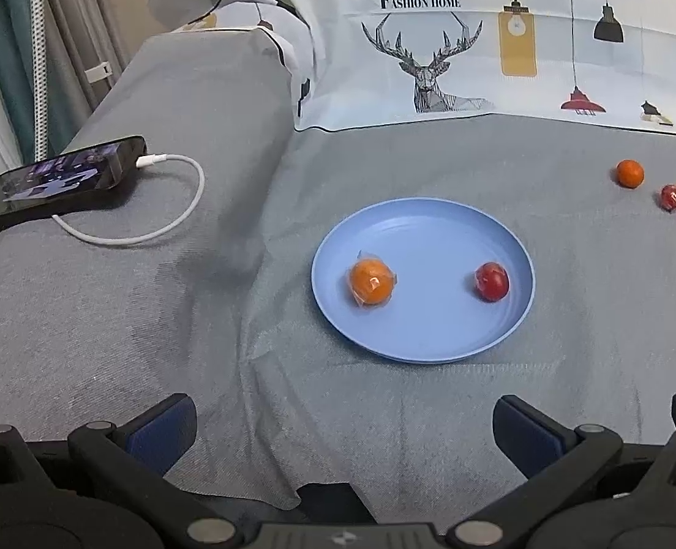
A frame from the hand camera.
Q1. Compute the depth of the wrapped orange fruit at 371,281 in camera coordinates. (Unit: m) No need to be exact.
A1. 0.38 m

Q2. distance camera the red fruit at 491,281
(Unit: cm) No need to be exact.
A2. 38 cm

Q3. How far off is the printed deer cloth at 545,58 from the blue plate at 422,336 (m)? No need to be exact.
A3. 0.55 m

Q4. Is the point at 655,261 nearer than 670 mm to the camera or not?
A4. yes

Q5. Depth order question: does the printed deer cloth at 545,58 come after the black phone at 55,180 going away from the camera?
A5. yes

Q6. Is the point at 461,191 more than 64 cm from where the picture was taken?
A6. no

